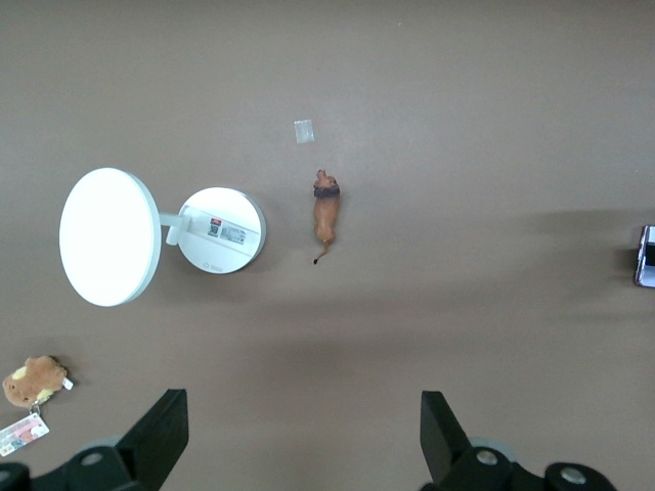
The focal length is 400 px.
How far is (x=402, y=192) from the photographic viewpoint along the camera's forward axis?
56.0 cm

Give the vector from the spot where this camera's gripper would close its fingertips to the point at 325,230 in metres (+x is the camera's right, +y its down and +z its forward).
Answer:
(0.004, -0.088, 0.360)

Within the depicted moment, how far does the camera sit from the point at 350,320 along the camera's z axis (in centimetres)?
58.1

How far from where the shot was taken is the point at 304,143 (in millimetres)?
556

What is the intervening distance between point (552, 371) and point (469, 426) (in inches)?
5.78

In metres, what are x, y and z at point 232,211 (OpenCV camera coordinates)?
(-0.133, -0.052, 0.539)

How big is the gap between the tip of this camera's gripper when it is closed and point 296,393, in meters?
0.459

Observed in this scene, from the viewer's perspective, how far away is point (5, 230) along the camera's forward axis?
577 mm

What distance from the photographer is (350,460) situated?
60.5 centimetres

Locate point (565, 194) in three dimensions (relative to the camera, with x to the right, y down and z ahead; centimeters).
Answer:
(33.1, -7.8, 55.5)

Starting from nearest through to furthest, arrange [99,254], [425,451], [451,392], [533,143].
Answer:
[425,451] → [99,254] → [533,143] → [451,392]

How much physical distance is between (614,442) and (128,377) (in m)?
0.740

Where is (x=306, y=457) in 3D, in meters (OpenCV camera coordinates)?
(-0.037, 0.320, 0.606)

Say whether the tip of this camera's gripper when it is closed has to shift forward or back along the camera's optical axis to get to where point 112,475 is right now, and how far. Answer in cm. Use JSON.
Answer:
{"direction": "back", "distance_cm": 6.8}

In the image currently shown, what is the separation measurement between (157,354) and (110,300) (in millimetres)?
299

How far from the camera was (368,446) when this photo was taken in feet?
1.975

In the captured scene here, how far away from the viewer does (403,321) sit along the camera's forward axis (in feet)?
1.902

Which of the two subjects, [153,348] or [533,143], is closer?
[533,143]

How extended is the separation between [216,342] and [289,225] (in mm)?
206

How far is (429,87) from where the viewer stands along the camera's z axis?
54.3 centimetres

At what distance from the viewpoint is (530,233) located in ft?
1.844

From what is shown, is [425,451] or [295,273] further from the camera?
[295,273]

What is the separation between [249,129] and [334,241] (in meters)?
0.198

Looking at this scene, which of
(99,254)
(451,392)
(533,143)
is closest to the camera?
(99,254)

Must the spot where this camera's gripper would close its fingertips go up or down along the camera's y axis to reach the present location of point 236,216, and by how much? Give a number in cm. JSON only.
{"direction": "up", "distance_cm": 10.8}

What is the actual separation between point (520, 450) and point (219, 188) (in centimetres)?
58.7

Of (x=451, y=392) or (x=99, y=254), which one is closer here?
(x=99, y=254)
